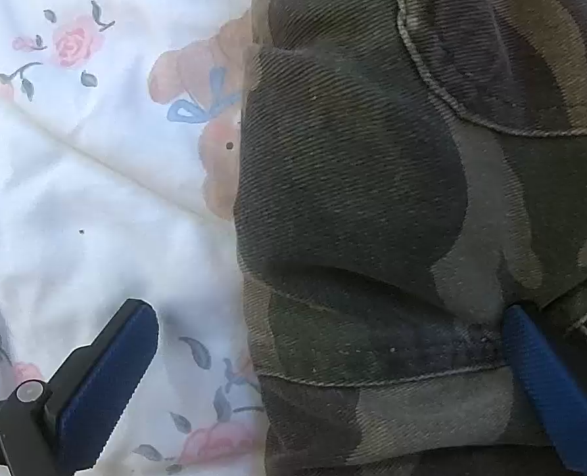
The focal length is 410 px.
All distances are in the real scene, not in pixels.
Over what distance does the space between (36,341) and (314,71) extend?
121mm

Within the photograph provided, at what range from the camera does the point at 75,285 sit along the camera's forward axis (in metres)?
0.116

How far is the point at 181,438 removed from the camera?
0.114 m

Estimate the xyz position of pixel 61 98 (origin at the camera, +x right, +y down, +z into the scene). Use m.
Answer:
(-0.082, -0.045, 0.118)

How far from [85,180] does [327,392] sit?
95mm

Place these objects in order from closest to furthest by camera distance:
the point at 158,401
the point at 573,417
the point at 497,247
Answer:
the point at 573,417, the point at 497,247, the point at 158,401

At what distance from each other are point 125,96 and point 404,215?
0.097m

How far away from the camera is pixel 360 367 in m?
0.086

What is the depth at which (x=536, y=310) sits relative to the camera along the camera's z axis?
8.7cm

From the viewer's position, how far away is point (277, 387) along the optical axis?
3.66 inches

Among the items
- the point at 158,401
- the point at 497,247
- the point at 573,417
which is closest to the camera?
the point at 573,417

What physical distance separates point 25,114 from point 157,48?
54 millimetres

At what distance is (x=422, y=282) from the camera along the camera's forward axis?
83 millimetres

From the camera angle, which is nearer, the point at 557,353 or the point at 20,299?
the point at 557,353

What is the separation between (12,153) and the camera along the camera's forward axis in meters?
0.116

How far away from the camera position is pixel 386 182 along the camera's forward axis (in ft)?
0.247

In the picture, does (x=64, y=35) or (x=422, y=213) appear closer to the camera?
(x=422, y=213)

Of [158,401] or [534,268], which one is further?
[158,401]

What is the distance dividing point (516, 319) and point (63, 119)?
5.83 inches

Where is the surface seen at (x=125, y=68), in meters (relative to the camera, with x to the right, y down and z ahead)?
(-0.058, -0.055, 0.120)

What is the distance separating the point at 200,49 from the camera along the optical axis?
12.0cm

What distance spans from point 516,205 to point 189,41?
111mm

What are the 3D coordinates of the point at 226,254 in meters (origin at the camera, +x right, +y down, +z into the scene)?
(-0.019, 0.005, 0.116)
